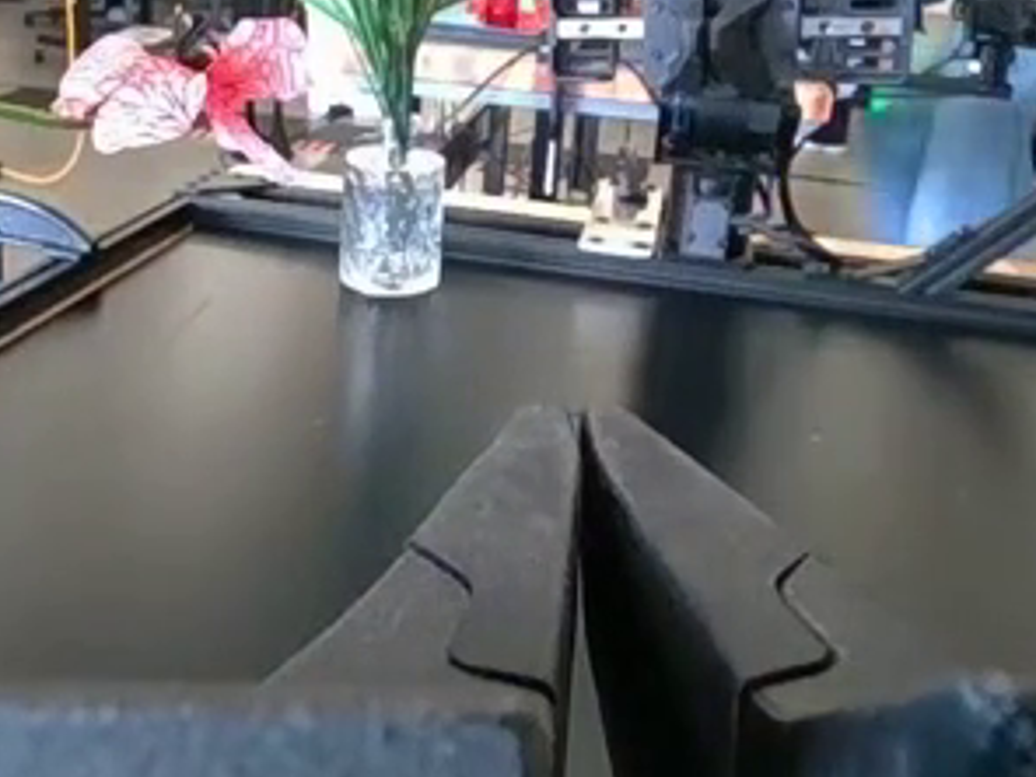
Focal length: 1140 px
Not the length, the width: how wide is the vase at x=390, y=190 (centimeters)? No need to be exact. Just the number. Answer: 6
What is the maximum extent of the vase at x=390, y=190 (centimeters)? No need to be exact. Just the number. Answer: 9
